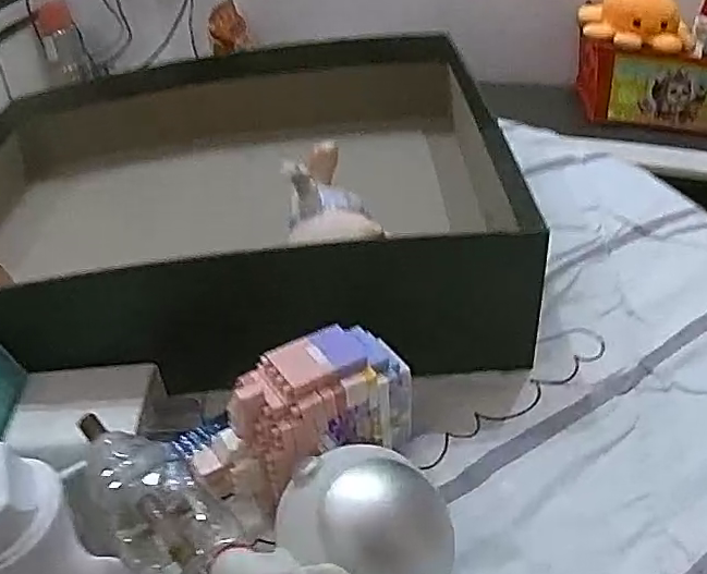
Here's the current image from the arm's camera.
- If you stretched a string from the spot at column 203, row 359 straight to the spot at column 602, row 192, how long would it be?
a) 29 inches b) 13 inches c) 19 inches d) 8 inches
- d
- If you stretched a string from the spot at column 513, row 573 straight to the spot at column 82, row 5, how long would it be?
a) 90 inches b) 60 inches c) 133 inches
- b
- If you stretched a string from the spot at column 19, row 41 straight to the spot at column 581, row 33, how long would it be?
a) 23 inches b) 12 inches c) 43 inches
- c
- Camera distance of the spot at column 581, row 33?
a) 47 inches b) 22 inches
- a
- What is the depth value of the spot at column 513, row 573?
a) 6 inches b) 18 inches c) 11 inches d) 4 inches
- a
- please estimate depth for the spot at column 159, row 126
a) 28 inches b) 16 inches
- b
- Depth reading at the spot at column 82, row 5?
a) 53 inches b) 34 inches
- a
